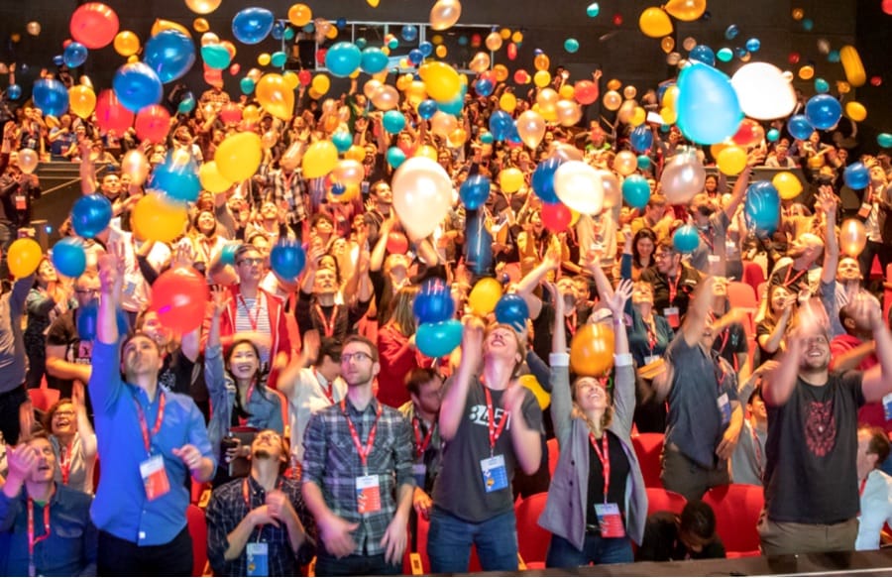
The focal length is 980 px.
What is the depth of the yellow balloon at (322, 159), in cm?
543.0
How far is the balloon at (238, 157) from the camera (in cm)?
450.8
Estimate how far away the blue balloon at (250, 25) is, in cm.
561.3
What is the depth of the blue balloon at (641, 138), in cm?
723.4
